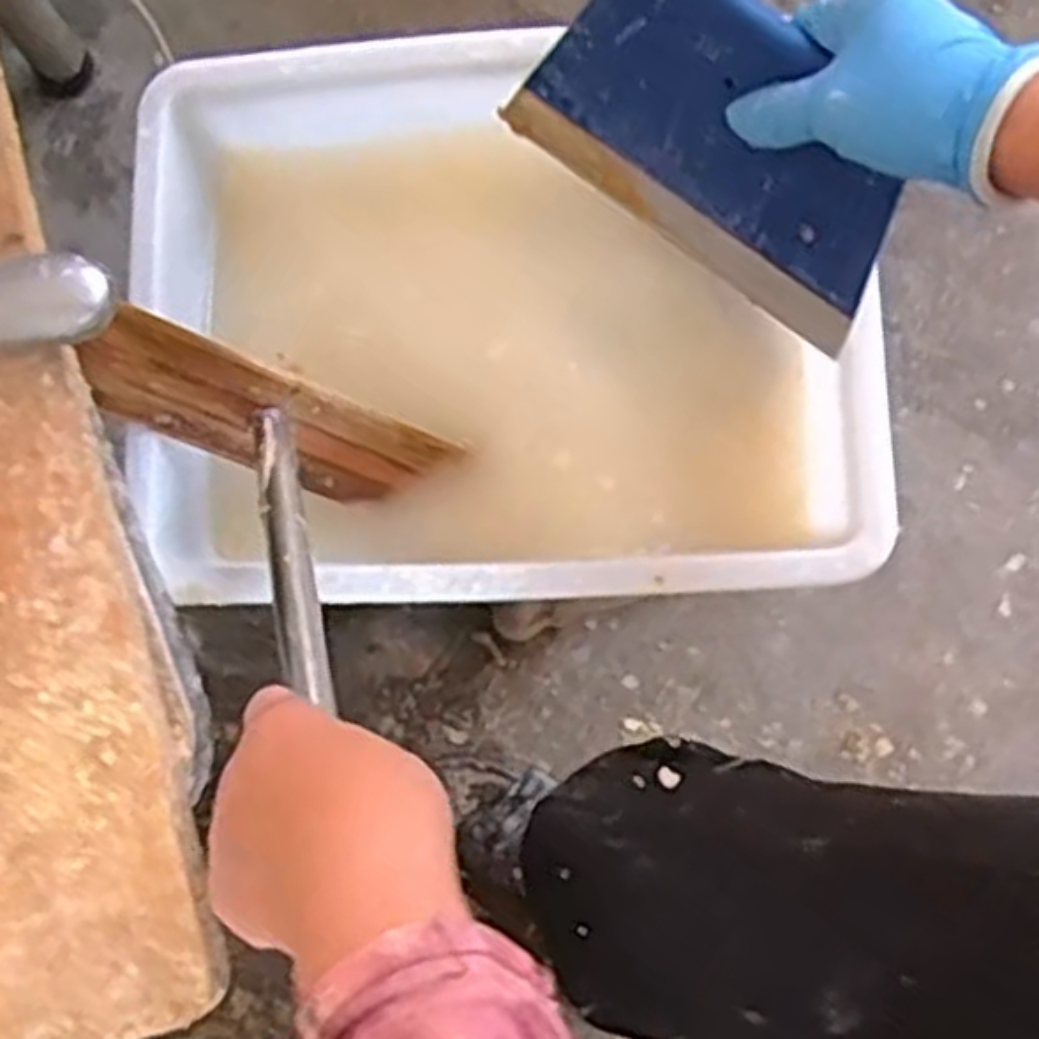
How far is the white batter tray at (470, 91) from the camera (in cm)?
61.8
